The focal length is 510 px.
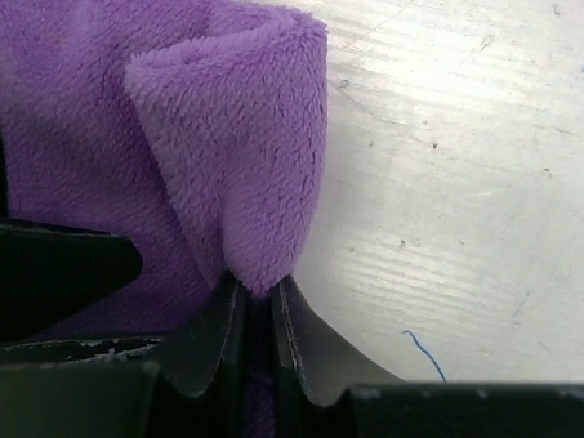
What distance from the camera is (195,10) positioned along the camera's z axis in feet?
0.390

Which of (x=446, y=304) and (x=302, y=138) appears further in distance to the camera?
(x=446, y=304)

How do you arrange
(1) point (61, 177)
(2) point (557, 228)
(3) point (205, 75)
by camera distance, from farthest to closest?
(2) point (557, 228), (1) point (61, 177), (3) point (205, 75)

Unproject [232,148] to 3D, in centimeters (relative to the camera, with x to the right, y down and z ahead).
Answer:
(-1.3, -1.6, 11.3)

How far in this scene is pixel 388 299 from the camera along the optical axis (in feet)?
0.523

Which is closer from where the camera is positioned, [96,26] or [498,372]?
[96,26]

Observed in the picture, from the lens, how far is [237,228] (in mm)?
121

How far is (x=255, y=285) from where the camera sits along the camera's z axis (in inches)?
4.91

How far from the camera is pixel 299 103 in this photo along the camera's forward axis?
10.9 centimetres

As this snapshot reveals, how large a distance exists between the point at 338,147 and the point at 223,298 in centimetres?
5.9

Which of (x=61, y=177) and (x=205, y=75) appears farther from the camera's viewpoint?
(x=61, y=177)

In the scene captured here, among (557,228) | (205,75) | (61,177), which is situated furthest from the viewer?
(557,228)

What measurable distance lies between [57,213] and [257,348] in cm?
6.4

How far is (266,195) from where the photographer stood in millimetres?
117

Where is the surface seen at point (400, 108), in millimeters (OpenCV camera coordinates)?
(31, -32, 148)

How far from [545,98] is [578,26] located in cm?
2.1

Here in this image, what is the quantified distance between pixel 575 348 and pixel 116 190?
0.486ft

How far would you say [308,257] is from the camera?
6.14 inches

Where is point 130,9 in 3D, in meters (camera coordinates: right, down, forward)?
(-0.038, -0.050, 0.118)

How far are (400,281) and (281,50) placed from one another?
84 millimetres

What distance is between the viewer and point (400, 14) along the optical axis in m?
0.143

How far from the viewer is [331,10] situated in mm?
143

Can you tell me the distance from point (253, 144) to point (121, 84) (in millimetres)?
38
